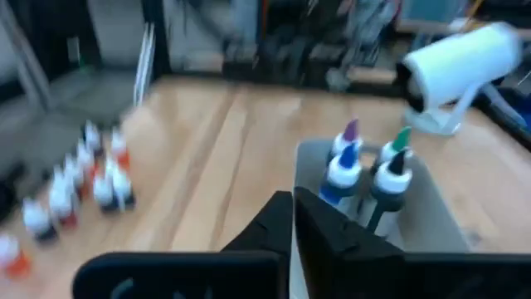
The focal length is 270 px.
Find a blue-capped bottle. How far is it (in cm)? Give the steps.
Position in the image: (338, 190)
Edges: (323, 179), (357, 182)
Span in pixels = sqrt((357 - 323)**2 + (182 - 179)**2) = 34 px
Physical span ~ 3.1 cm
Depth = focal length * physical span / span in pixels = 270 * 3.1 / 34 = 24.6 cm
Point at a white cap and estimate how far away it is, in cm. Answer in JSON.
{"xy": [36, 217], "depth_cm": 25.7}
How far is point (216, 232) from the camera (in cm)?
29.8
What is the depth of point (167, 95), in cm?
56.9
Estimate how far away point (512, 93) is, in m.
0.563
